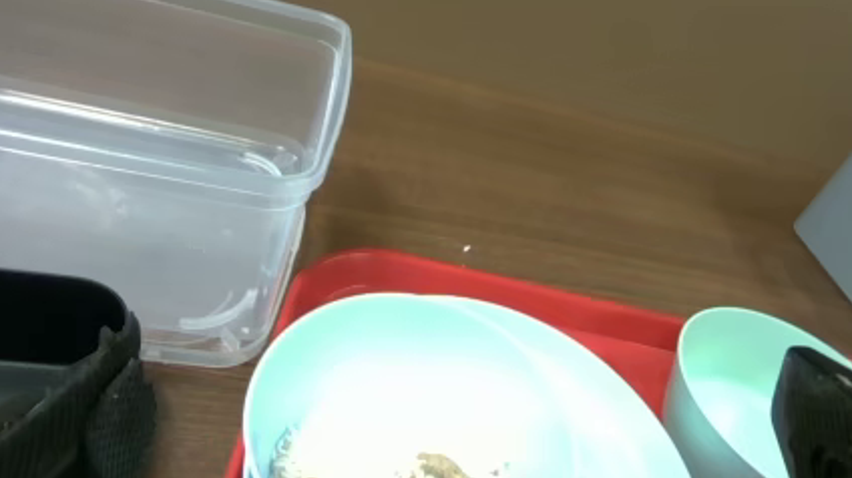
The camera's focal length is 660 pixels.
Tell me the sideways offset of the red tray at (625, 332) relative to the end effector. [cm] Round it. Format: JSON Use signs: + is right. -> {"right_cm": 9}
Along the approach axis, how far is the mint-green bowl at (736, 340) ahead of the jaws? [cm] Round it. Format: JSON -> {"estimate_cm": 20}
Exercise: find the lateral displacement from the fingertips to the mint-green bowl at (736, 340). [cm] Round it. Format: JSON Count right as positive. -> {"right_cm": 15}
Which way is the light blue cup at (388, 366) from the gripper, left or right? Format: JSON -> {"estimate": "left"}
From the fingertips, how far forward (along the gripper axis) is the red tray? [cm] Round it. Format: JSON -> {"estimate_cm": 22}
